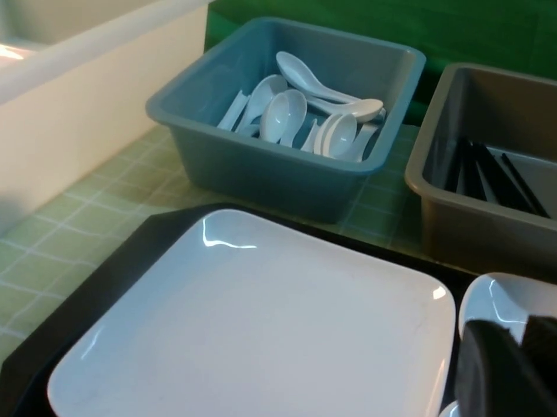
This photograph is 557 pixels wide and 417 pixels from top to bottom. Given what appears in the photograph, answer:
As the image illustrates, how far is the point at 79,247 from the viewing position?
19.22 inches

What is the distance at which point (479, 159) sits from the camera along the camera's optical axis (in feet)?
2.095

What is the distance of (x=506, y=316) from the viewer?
0.432 metres

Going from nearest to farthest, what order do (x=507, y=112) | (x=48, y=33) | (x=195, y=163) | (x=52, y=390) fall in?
(x=52, y=390) < (x=195, y=163) < (x=507, y=112) < (x=48, y=33)

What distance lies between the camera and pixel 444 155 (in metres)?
0.605

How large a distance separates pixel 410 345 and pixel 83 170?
366 mm

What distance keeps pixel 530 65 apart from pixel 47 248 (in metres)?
0.558

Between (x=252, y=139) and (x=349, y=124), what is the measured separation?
0.189 m

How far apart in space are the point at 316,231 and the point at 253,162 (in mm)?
87

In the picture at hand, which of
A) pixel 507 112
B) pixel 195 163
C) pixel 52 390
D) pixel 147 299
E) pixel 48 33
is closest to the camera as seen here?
pixel 52 390

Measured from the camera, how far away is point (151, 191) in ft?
1.832

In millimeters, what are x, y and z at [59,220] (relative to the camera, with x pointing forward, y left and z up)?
(518, 203, -12)

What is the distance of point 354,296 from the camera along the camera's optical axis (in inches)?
17.47

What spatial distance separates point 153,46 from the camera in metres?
0.577

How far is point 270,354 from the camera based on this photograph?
1.306ft

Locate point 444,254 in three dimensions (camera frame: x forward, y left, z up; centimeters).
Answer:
(48.4, -15.3, -4.3)

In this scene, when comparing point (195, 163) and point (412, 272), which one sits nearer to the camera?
point (412, 272)

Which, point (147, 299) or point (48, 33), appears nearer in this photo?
point (147, 299)

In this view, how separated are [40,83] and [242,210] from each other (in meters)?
0.201

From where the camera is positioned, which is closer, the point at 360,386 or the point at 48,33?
the point at 360,386

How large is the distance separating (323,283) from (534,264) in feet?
0.602

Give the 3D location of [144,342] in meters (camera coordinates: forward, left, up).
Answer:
(0.400, 0.098, -0.099)

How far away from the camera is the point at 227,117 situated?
2.030 ft
